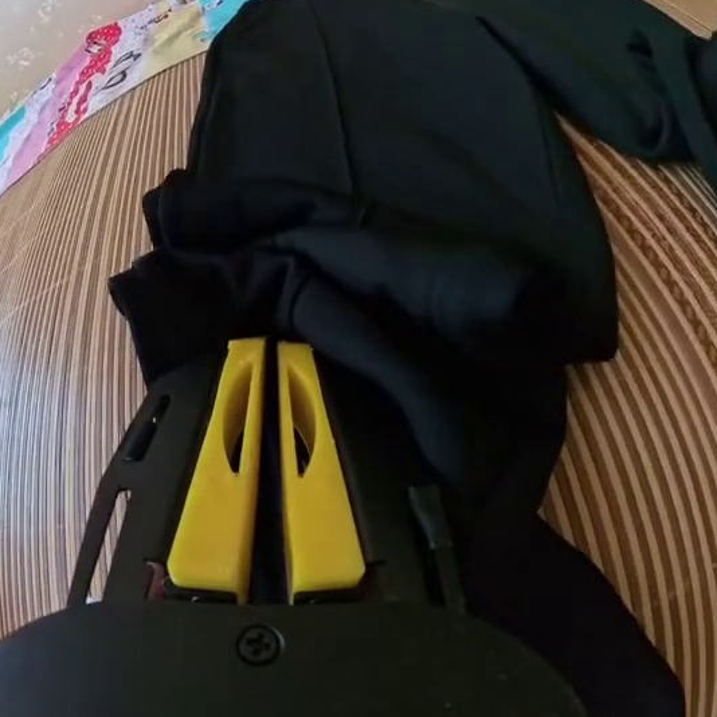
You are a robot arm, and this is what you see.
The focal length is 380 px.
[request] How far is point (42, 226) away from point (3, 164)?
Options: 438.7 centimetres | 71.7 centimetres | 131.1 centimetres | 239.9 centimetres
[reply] 71.7 centimetres
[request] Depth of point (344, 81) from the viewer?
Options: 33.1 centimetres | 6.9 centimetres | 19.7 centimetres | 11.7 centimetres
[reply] 33.1 centimetres
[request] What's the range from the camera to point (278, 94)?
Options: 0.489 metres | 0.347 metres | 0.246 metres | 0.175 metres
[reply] 0.347 metres
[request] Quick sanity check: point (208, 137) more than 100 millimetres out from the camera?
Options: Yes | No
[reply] Yes
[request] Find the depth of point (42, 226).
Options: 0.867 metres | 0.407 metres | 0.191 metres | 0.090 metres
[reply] 0.407 metres
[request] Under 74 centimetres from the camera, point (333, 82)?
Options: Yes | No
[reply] Yes
